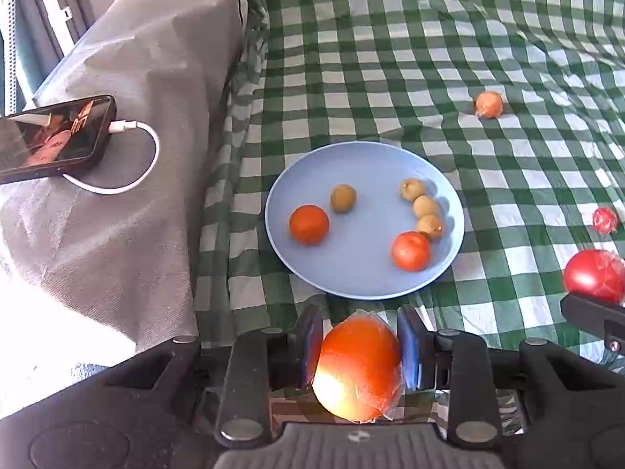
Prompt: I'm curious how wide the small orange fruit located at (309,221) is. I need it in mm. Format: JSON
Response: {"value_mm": 38}

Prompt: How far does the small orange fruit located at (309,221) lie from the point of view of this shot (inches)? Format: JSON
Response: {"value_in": 14.7}

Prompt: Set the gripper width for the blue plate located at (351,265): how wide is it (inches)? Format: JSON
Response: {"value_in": 7.7}

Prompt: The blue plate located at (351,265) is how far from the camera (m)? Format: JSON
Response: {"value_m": 0.375}

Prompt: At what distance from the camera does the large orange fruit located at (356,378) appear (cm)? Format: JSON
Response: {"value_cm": 11.6}

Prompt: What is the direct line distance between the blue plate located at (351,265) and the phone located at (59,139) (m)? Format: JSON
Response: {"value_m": 0.282}

